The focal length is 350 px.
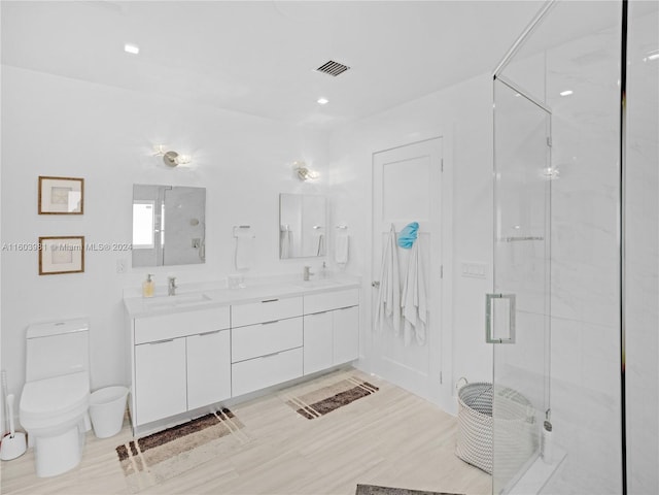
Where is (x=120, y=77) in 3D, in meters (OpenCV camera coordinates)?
(-1.52, -1.23, 2.55)

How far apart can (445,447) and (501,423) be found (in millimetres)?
708

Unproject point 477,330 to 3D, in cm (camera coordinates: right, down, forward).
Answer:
(110, 62, 260)

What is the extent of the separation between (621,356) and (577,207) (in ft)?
2.12

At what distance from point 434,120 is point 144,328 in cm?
268

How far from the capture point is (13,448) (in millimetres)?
2164

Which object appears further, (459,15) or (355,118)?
(355,118)

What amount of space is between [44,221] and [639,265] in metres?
3.51

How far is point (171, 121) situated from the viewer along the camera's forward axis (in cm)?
297

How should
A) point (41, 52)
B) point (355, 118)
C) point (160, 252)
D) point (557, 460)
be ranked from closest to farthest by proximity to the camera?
point (557, 460) < point (41, 52) < point (160, 252) < point (355, 118)

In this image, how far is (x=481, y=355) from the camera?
2566 millimetres

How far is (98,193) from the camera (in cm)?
267

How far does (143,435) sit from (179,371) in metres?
0.46

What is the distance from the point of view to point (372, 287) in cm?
346

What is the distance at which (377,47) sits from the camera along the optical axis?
216 cm

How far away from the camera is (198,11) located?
1797 mm

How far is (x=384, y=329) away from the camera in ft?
10.9

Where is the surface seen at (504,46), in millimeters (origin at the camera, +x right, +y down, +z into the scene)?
(1075, -1233, 2158)

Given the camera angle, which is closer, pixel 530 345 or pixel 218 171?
pixel 530 345

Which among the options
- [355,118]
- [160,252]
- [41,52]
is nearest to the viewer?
[41,52]

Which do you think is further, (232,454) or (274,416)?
(274,416)

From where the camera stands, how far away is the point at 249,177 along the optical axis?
3.40 meters

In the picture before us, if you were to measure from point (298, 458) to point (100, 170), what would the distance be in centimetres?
250
